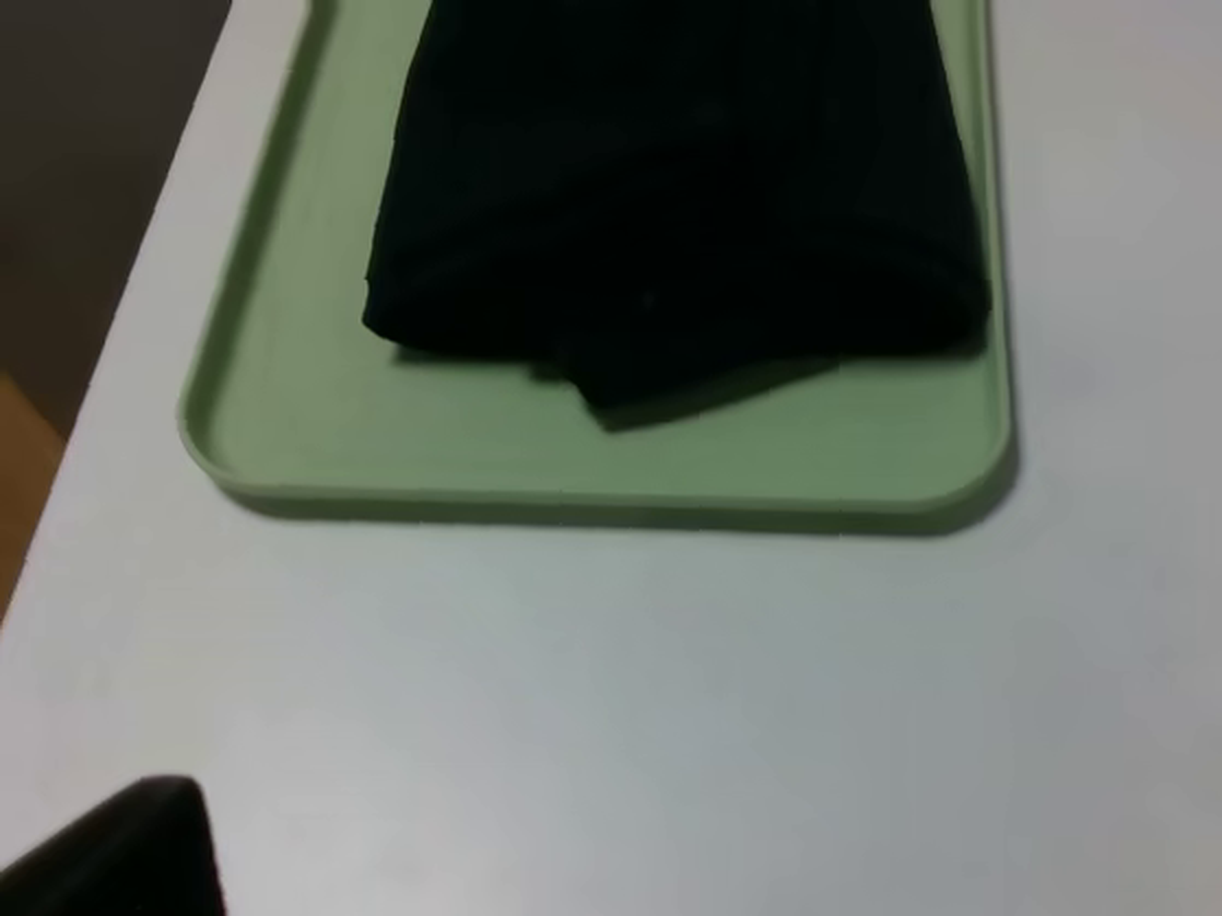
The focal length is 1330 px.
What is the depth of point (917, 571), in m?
0.400
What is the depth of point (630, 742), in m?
0.376
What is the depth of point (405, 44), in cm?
52.8
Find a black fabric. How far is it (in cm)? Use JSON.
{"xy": [648, 197], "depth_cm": 39.6}
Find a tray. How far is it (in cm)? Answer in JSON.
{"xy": [309, 420], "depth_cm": 43.6}
